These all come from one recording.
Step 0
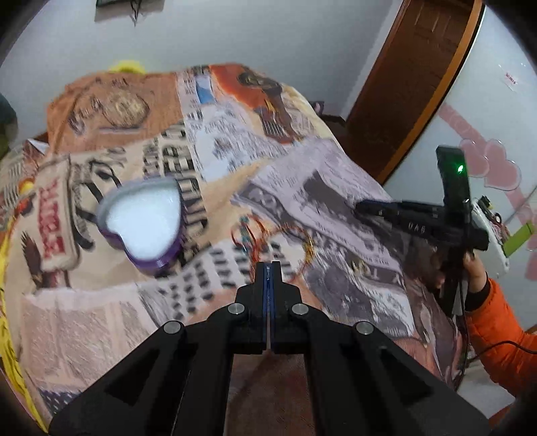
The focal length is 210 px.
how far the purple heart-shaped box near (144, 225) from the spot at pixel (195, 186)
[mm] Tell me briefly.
~87 mm

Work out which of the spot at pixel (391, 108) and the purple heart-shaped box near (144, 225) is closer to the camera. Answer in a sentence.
Pretty sure it's the purple heart-shaped box near (144, 225).

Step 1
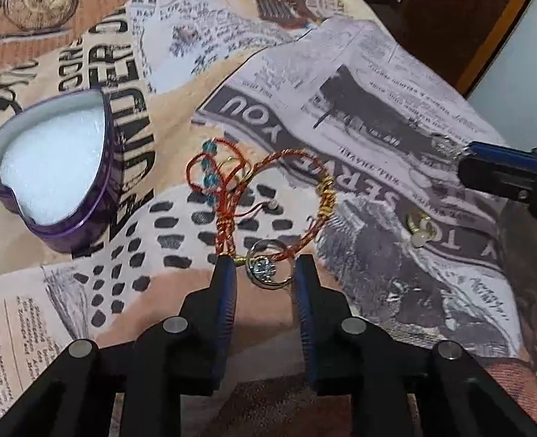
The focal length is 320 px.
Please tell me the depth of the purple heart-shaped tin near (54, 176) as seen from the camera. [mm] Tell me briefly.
157 mm, roughly.

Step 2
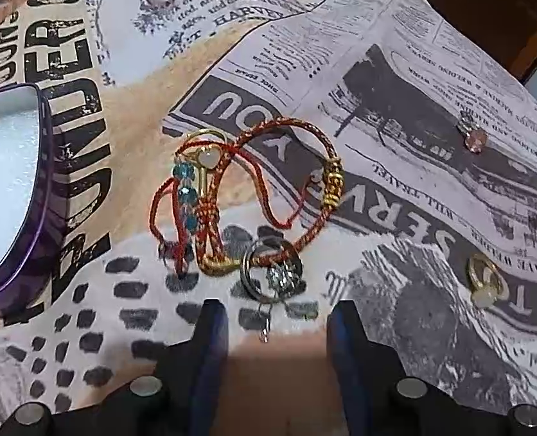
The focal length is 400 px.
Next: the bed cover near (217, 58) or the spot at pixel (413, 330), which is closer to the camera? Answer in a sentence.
The spot at pixel (413, 330) is closer.

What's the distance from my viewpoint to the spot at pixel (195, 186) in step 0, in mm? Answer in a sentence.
I'd estimate 244 mm.

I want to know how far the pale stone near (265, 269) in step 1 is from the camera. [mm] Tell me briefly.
Around 139 mm.

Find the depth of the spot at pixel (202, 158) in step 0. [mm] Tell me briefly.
269 mm or so.

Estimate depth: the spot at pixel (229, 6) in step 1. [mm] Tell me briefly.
Approximately 320 mm.

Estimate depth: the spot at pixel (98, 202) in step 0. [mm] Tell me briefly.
Around 181 mm.

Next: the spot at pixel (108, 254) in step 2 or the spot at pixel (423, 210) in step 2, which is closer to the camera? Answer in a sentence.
The spot at pixel (108, 254) in step 2 is closer.

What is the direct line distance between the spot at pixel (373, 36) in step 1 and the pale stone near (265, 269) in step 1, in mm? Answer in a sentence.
That's roughly 316 mm.

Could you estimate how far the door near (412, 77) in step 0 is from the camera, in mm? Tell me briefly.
Estimated at 1156 mm.

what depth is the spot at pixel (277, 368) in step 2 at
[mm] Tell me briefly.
Around 113 mm.

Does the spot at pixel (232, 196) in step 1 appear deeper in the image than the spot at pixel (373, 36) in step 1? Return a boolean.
false

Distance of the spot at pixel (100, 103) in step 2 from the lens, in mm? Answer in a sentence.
That's 193 mm.

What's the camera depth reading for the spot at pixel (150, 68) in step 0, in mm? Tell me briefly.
Roughly 852 mm.

